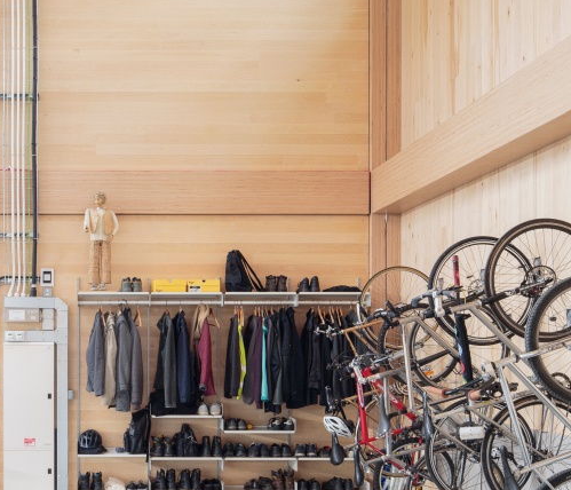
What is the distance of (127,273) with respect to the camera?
705cm

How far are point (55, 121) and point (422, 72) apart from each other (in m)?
3.25

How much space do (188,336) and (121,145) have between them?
1845 millimetres

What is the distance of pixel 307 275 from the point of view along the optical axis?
23.5ft

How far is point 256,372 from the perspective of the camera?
6.65 metres

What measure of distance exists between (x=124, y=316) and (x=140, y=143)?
1.59 meters

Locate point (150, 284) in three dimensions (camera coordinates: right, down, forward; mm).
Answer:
(-1208, 353, 7064)

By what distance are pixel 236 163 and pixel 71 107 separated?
156cm

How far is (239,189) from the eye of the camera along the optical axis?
711 centimetres

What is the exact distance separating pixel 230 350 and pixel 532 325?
12.1ft

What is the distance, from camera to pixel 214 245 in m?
7.13

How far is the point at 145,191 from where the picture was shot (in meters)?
7.06

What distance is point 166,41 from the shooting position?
7.23 metres

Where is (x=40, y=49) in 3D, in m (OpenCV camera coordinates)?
(-2.21, -1.76, 7.16)

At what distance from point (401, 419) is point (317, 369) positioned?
81 centimetres

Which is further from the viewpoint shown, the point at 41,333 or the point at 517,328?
the point at 41,333

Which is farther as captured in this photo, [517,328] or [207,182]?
[207,182]

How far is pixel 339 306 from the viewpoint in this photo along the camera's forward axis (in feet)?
22.9

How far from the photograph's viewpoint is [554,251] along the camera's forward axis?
14.4 feet

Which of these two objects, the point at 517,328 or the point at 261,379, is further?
the point at 261,379

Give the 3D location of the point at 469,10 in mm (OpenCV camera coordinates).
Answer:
(1256, -1596, 5515)
